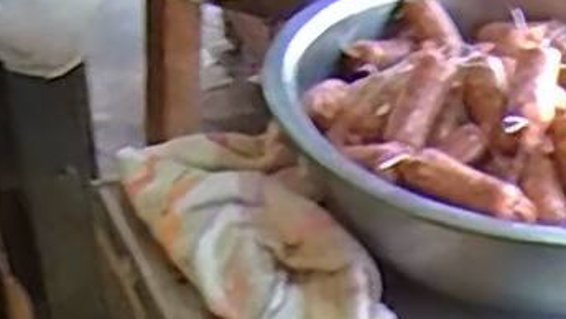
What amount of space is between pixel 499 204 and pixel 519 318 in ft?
0.39

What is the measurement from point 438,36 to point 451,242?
0.22 meters

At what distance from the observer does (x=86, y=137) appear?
119.6cm

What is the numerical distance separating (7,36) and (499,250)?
0.48 meters

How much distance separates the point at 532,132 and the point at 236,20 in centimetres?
171.2

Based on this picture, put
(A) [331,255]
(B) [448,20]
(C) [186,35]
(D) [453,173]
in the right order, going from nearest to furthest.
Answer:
1. (D) [453,173]
2. (A) [331,255]
3. (B) [448,20]
4. (C) [186,35]

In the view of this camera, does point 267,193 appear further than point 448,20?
No

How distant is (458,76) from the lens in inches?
27.38

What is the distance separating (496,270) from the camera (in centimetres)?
65.1

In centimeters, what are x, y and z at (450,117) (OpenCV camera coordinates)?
(11.6, -2.9, 69.0)

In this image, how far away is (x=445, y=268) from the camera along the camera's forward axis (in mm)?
660

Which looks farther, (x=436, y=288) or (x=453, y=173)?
(x=436, y=288)

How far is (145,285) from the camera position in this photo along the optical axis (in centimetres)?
71.0

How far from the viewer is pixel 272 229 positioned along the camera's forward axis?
0.70 meters

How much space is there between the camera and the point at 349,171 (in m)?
0.61

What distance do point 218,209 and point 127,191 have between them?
84mm

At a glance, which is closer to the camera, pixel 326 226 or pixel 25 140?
pixel 326 226

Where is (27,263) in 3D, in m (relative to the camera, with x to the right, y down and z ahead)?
(-0.326, 0.133, 1.288)

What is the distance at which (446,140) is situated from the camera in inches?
26.36

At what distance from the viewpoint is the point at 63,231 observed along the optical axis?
1.28 m

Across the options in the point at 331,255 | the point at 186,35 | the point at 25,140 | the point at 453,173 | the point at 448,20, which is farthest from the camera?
the point at 25,140

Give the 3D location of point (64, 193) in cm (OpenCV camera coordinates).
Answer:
(-27.0, 4.1, 124.7)

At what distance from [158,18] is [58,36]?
16.4cm
